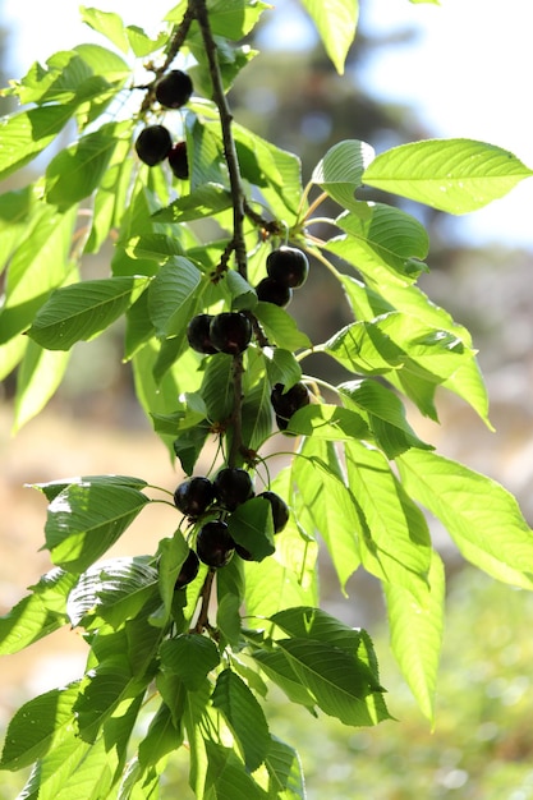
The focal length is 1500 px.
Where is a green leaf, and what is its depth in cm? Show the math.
Pixel: (418, 634)
Edges: (431, 721), (432, 553)
Apparent size = √((432 - 431)² + (721 - 553)²) = 168 px
Actual size ≈ 9.7 cm
Depth = focal length · actual size / apparent size = 1500 · 9.7 / 168 = 86.6 cm
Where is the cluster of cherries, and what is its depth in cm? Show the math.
Pixel: (217, 528)
Edges: (175, 587), (247, 472)
Apparent size = √((247 - 175)² + (587 - 472)²) = 136 px
Actual size ≈ 6.7 cm
Depth = focal length · actual size / apparent size = 1500 · 6.7 / 136 = 73.9 cm
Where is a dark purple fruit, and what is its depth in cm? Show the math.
Pixel: (215, 543)
Edges: (212, 520), (217, 566)
Apparent size = √((217 - 212)² + (566 - 520)²) = 46 px
Actual size ≈ 2.3 cm
Depth = focal length · actual size / apparent size = 1500 · 2.3 / 46 = 75.0 cm
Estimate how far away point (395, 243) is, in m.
0.800
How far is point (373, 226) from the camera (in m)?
0.813
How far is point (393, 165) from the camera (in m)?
0.827
